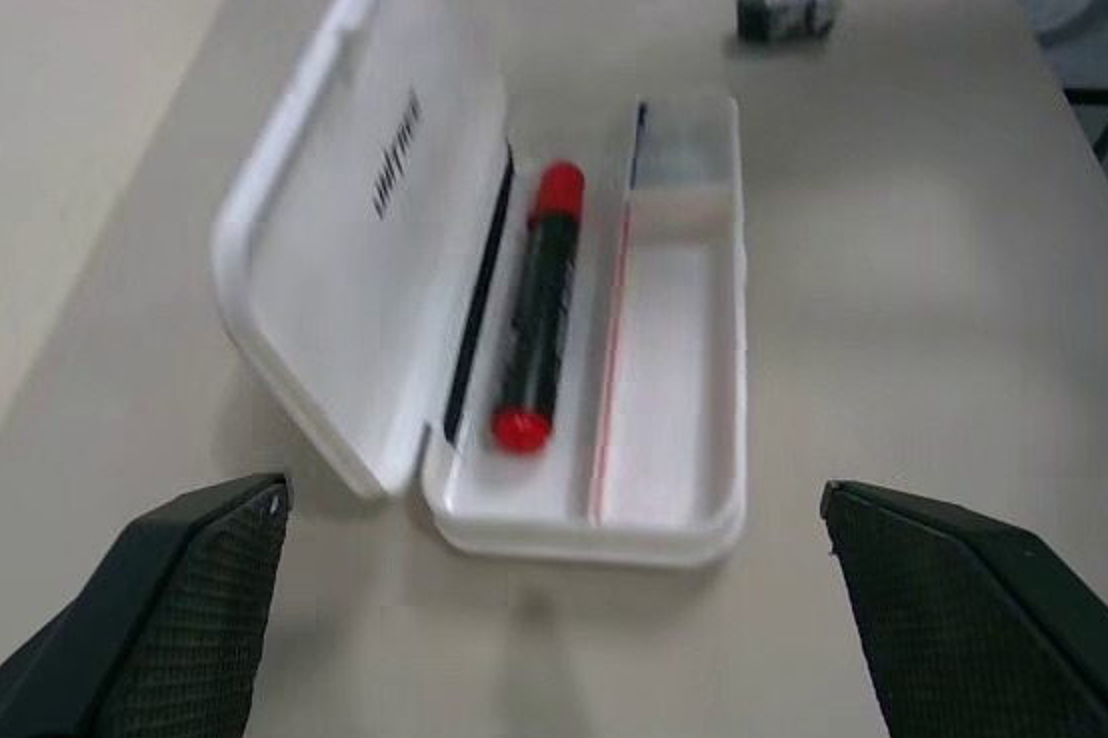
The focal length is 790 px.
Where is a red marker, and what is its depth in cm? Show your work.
Location: (533, 375)
Edges: (517, 303), (567, 311)
Apparent size = √((567 − 517)² + (311 − 303)²) = 51 px
Real size ≈ 1.4 cm
Depth = focal length × real size / apparent size = 790 × 1.4 / 51 = 21.7 cm
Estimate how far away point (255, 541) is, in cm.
9.1
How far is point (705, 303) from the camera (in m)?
0.232
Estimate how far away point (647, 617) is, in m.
0.189
